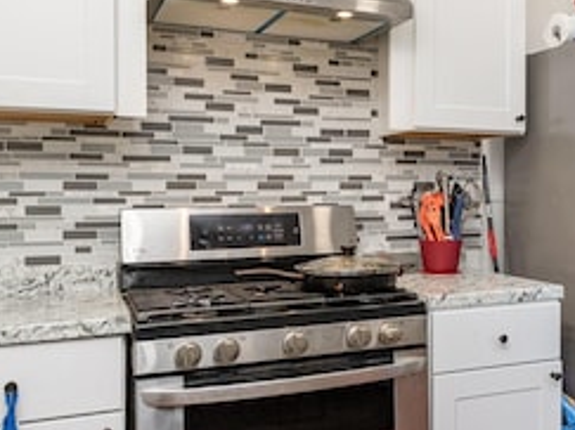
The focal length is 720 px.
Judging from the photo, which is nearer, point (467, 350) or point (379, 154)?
point (467, 350)

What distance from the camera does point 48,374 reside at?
1.74 metres

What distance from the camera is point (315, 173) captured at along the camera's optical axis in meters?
2.62

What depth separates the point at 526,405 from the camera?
83.5 inches

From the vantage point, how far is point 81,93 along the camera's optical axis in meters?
2.07

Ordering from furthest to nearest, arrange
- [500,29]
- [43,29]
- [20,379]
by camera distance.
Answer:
[500,29], [43,29], [20,379]

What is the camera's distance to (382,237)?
2.69m

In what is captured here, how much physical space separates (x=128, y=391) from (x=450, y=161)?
1.54 m

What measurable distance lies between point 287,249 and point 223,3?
2.66 feet

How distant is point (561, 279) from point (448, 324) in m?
0.63

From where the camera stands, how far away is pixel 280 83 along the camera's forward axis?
258 cm

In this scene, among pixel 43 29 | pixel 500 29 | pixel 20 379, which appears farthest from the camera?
pixel 500 29

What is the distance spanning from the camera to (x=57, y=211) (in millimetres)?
2364

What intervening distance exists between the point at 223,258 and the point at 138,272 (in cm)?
26

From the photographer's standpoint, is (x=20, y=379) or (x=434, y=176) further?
(x=434, y=176)

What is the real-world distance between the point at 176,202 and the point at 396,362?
95 cm

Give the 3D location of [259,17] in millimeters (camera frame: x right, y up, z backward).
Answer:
(-74, 627, -2345)

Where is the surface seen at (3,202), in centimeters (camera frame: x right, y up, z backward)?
(-82, 4, -232)

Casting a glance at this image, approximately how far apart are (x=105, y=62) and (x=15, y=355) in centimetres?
82

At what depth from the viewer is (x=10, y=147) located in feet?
7.66

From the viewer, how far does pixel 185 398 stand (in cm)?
176

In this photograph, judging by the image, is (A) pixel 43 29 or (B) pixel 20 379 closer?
(B) pixel 20 379

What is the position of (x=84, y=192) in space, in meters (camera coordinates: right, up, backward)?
(-0.61, 0.07, -2.39)
